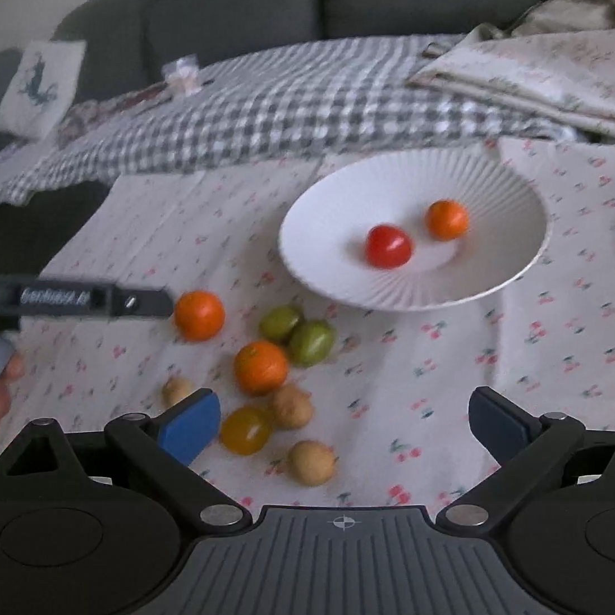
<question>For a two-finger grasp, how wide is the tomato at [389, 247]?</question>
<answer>3.6 cm</answer>
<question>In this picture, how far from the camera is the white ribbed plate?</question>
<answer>35.2 cm</answer>
